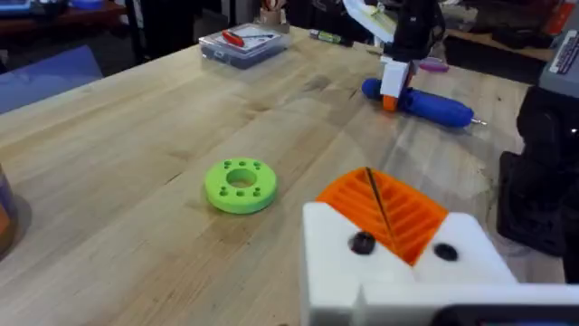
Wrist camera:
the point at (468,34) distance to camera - 1690 mm.
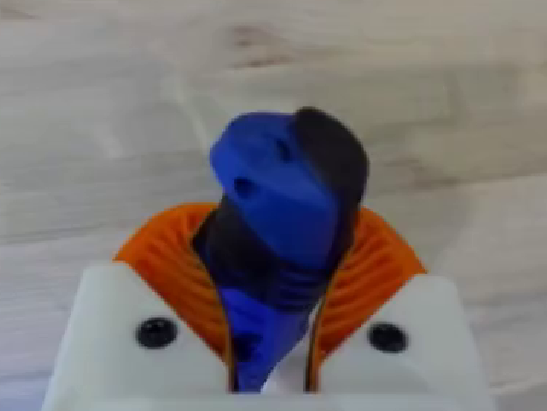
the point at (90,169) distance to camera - 345 mm.
